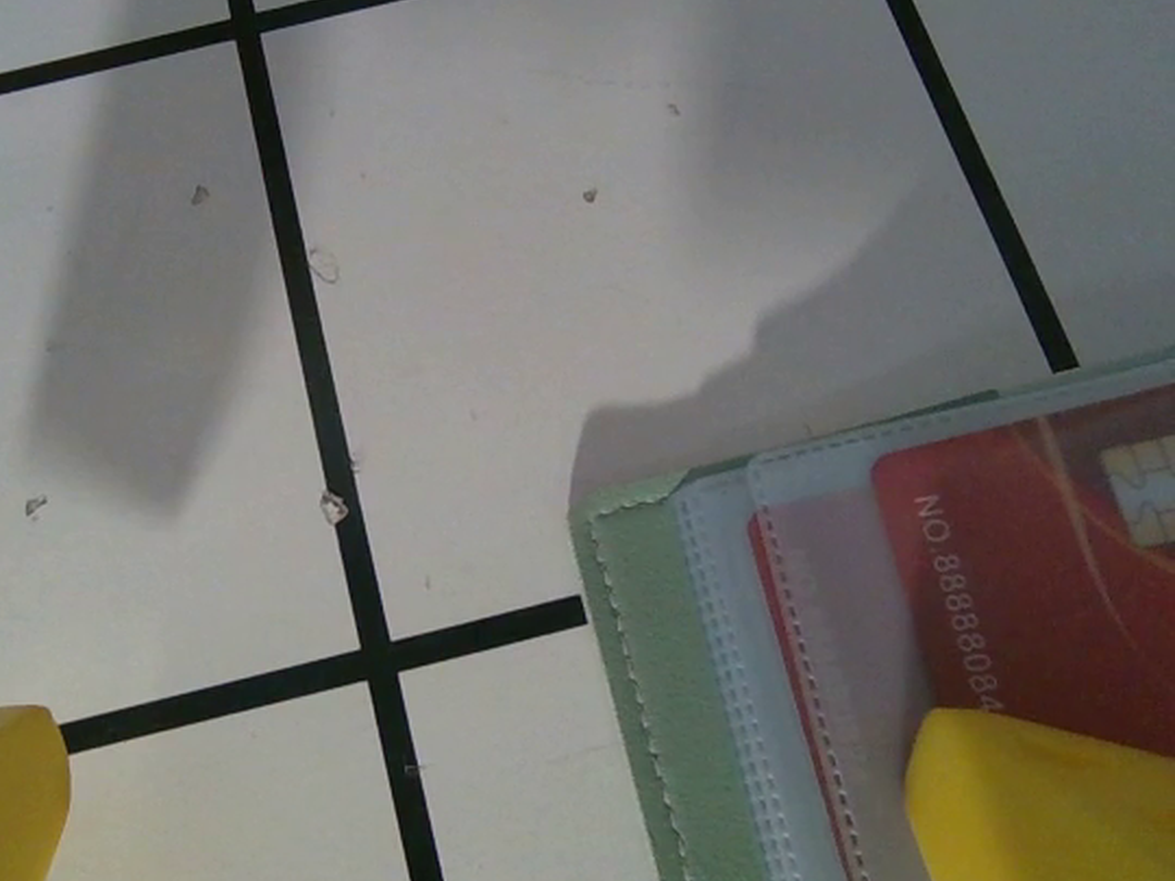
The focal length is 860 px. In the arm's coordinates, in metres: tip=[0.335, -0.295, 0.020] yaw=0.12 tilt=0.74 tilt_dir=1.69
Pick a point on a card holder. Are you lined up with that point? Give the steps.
Card holder: at (664, 721)
Going straight down, the gripper lands at: (486, 744)
Offset right in the picture: about 0.021 m
Offset up in the picture: about 0.002 m
Picture right, in the arm's axes = (cos(yaw), sin(yaw)) = (cos(0.12), sin(0.12)) = (0.993, 0.120)
Picture up, in the arm's axes = (-sin(yaw), cos(yaw)) = (-0.120, 0.993)
Move = offset right * picture right + offset up * picture up = 0.021 * (0.993, 0.120) + 0.002 * (-0.120, 0.993) = (0.021, 0.005) m
Goal = tip + move = (0.335, -0.295) + (0.021, 0.005) = (0.356, -0.290) m
Length of the move = sqrt(0.021^2 + 0.005^2) = 0.022 m
Lined up (within 0.02 m)? 0.022 >= 0.02, so no
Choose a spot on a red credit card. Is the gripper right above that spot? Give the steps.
Red credit card: at (1056, 577)
Going straight down, the gripper lands at: (486, 744)
Offset right in the picture: about 0.066 m
Offset up in the picture: about 0.018 m
Picture right, in the arm's axes = (cos(yaw), sin(yaw)) = (cos(0.12), sin(0.12)) = (0.993, 0.120)
Picture up, in the arm's axes = (-sin(yaw), cos(yaw)) = (-0.120, 0.993)
Move = offset right * picture right + offset up * picture up = 0.066 * (0.993, 0.120) + 0.018 * (-0.120, 0.993) = (0.063, 0.026) m
Goal = tip + move = (0.335, -0.295) + (0.063, 0.026) = (0.398, -0.269) m
Length of the move = sqrt(0.063^2 + 0.026^2) = 0.068 m
Lined up (within 0.02 m)? 0.068 >= 0.02, so no
